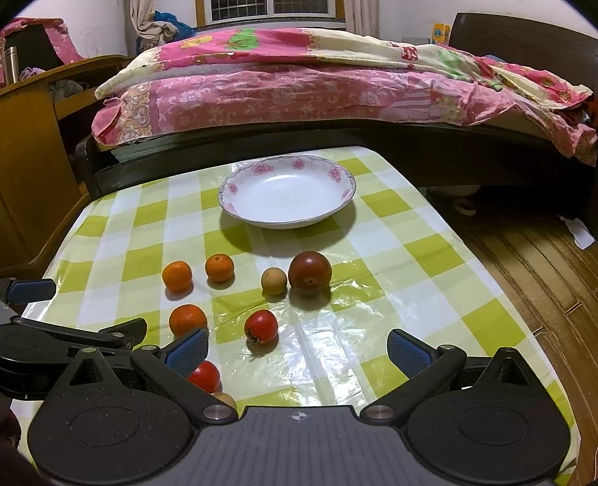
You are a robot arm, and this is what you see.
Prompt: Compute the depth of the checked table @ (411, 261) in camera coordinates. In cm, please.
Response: 29.0

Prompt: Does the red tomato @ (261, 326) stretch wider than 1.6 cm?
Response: yes

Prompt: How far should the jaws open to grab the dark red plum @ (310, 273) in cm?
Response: 4.0

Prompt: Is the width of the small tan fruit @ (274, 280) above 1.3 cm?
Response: yes

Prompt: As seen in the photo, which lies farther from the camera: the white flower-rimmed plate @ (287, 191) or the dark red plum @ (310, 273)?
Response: white flower-rimmed plate

